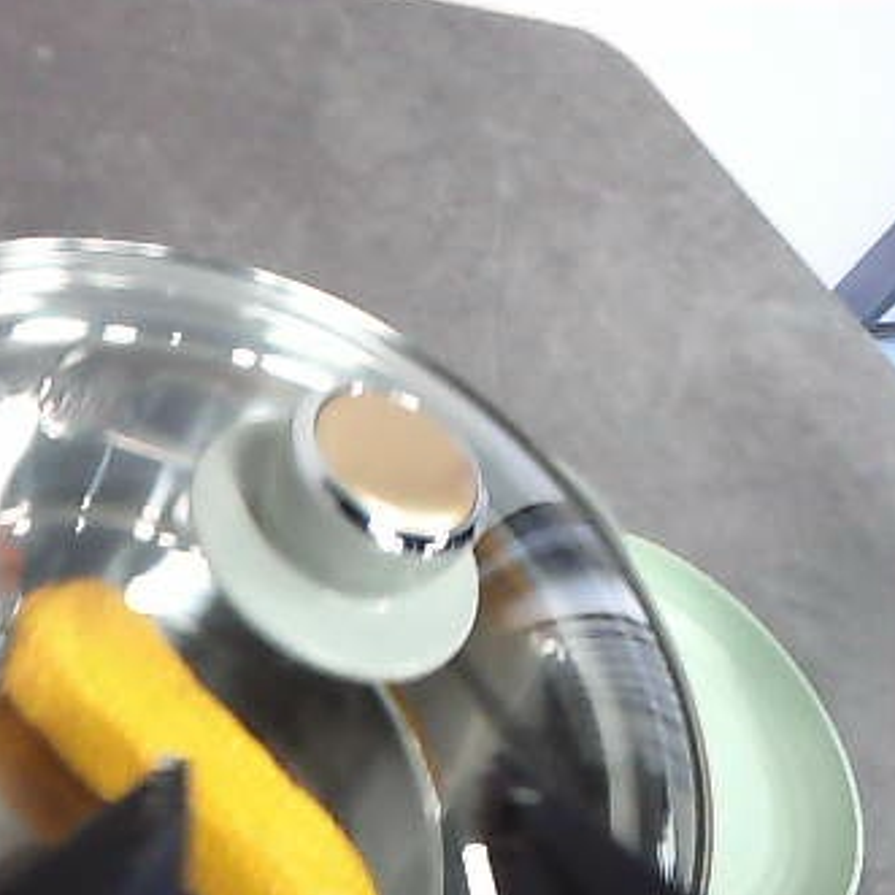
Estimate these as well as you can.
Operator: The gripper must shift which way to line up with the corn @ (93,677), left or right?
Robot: Left
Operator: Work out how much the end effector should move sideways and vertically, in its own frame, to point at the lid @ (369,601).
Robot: Right: 6 mm, down: 28 mm
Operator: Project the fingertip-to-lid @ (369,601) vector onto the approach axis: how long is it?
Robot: About 121 mm
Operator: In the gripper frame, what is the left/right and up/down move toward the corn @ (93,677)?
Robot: Left: 65 mm, down: 73 mm
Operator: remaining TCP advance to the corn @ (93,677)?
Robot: About 176 mm
